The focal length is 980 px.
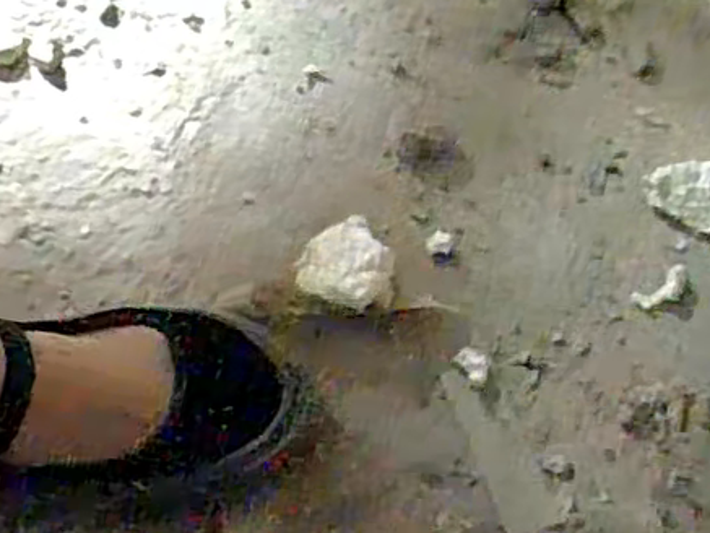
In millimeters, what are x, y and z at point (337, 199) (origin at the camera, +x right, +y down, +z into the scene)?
(-10, -39, 575)

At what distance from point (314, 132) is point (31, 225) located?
17.7 cm

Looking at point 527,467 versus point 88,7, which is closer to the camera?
point 527,467

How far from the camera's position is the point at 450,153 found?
602mm

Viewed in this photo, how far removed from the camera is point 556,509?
1.622 feet

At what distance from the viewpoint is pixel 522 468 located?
0.504 m

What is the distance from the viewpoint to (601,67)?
24.95 inches

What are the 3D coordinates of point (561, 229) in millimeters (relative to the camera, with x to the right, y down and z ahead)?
(120, -21, 575)

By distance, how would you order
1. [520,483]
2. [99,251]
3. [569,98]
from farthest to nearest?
[569,98] → [99,251] → [520,483]

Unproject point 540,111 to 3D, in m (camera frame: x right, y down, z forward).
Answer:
(0.116, -0.097, 0.618)

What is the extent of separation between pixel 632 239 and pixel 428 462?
18.0cm

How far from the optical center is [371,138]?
0.604 meters

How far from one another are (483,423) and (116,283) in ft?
0.703

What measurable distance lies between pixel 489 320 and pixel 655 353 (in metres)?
0.091

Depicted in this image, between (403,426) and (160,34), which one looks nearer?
(403,426)

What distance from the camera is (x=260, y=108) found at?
616mm

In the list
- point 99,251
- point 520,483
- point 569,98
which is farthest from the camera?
point 569,98

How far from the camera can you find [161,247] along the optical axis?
555 millimetres

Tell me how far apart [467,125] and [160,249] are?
0.203m

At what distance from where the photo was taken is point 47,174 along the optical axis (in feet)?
1.900

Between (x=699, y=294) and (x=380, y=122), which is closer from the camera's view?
(x=699, y=294)

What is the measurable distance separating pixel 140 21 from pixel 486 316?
0.976 ft

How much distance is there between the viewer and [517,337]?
537mm
